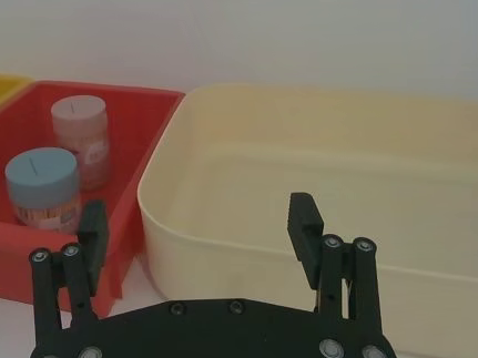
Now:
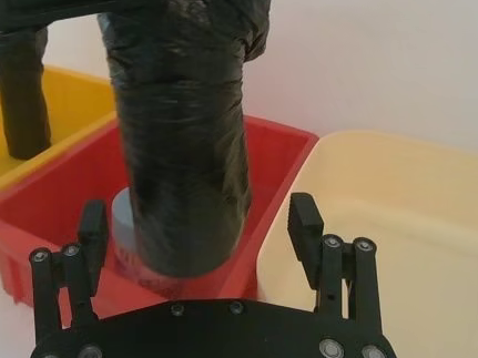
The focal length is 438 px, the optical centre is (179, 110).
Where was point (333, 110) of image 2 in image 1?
[197, 71]
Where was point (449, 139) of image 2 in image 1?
[289, 81]
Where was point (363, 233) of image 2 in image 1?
[232, 167]
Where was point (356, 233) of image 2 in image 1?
[226, 168]
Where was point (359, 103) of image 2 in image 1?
[217, 62]
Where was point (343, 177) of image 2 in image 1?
[211, 126]
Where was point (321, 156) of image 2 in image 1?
[189, 109]
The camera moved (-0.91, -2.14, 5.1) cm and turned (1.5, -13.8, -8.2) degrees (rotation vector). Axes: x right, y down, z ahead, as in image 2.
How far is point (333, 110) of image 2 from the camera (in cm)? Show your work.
Match in image 1: (197, 71)
Lens distortion: small
Corrected for the turn = (197, 71) rotated by (-1.5, 13.8, 8.2) degrees = (310, 92)
Parallax in x = 310 - 333 = -23 px
Pixels from centre = 310 - 179 = 131 px
Depth = (focal length * move right - pixels from centre * move ahead) / parallax = (438 * (-0.91) - 131 * 5.1) / (-23) = (-398.58 - 668.1) / (-23) = -1066.68 / (-23) = 46.4 cm
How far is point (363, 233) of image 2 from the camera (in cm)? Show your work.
Match in image 1: (232, 167)
Lens distortion: small
Corrected for the turn = (232, 167) rotated by (-1.5, 13.8, 8.2) degrees = (334, 198)
Parallax in y = 198 - 233 = -35 px
Pixels from centre = 198 - 110 = 88 px
Depth = (focal length * move down - pixels from centre * move ahead) / parallax = (438 * (-2.14) - 88 * 5.1) / (-35) = (-937.32 - 448.8) / (-35) = -1386.12 / (-35) = 39.6 cm
